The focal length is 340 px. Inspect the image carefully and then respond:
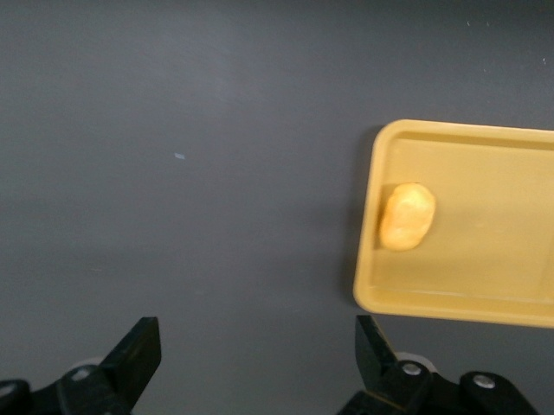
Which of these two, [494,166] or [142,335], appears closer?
[142,335]

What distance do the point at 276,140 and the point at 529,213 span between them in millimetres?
357

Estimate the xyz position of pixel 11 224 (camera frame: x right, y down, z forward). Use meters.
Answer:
(-0.397, 0.019, 0.492)

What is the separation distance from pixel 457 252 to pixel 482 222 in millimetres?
52

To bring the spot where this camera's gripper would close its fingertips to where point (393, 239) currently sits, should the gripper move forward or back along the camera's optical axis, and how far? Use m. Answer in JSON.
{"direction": "forward", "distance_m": 0.258}

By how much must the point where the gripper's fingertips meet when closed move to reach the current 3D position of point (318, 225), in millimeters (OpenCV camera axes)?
(64, -43, 308)

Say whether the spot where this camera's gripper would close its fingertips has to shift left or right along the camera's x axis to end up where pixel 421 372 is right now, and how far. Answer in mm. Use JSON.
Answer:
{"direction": "right", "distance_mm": 54}

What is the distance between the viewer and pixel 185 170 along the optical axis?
46.3 centimetres

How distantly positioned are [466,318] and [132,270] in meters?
0.486

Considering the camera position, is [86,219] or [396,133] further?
[86,219]

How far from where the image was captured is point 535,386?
0.517m

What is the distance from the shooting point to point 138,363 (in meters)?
0.128

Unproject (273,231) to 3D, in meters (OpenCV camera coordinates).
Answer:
(-0.008, 0.028, 0.477)

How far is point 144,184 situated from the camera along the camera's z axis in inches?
18.50

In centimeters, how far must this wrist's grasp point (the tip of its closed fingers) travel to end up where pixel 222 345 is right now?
39.6

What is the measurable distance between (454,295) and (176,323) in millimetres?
418

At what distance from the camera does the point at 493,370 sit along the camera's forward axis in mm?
514

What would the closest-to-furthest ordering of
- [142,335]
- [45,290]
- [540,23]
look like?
[142,335], [540,23], [45,290]

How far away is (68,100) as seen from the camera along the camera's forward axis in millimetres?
448

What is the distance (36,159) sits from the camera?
468 mm

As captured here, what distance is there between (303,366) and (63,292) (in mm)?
390

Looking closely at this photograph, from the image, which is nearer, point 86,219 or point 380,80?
point 380,80

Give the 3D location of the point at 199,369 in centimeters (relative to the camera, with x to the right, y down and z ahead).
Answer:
(-12.9, 25.5, 53.6)

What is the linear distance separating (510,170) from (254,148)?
342 mm

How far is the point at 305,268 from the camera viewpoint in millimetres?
488

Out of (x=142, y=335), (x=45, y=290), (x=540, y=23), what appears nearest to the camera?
(x=142, y=335)

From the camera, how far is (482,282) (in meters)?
0.477
